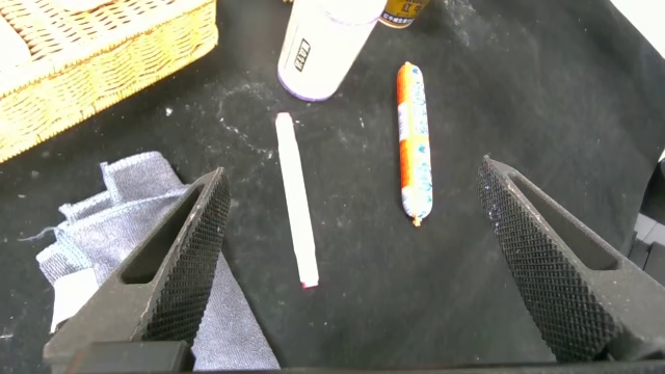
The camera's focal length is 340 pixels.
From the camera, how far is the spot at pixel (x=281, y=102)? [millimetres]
318 millimetres
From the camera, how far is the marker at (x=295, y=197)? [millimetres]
284 millimetres
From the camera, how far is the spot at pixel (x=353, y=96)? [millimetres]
347 millimetres
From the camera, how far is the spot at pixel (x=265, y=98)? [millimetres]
314 millimetres
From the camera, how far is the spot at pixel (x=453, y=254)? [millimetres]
323 millimetres
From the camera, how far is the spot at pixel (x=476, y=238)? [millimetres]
337 millimetres
